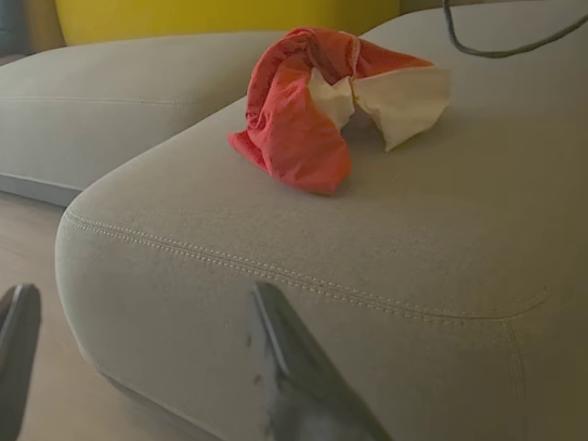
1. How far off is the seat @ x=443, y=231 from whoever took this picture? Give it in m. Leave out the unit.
0.460
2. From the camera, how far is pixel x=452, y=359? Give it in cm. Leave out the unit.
40.5
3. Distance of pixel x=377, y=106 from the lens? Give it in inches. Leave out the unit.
21.7
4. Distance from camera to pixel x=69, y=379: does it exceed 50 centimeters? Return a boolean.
True
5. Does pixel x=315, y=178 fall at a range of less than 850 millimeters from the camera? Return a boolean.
True
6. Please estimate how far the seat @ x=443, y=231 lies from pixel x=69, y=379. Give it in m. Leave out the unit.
0.626
